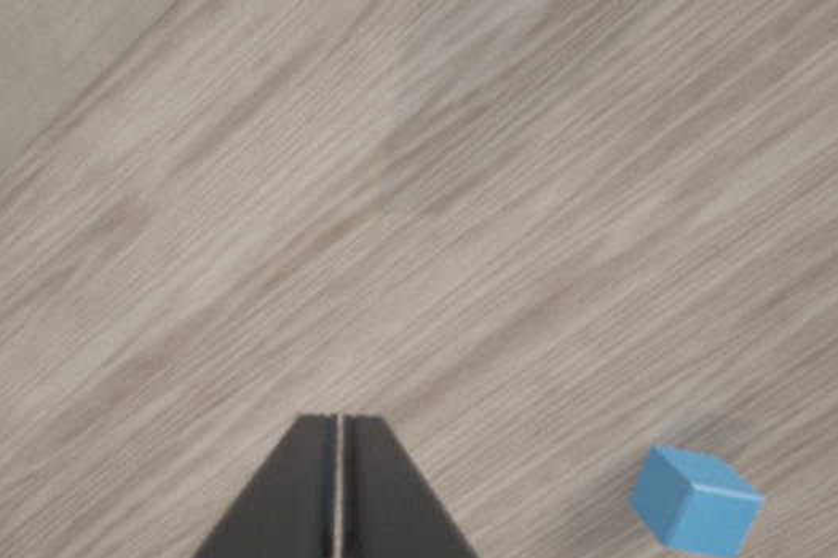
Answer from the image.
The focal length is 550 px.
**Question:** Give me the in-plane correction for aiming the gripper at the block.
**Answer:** 11.4 cm right and 5.1 cm down to line up with the block.

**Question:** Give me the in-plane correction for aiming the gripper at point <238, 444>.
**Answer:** 3.8 cm left and 4.4 cm down to line up with point <238, 444>.

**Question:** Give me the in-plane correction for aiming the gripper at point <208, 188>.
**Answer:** 4.3 cm left and 4.7 cm up to line up with point <208, 188>.

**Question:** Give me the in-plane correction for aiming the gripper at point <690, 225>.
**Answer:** 11.3 cm right and 3.5 cm up to line up with point <690, 225>.

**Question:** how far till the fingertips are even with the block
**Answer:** About 4.0 cm.

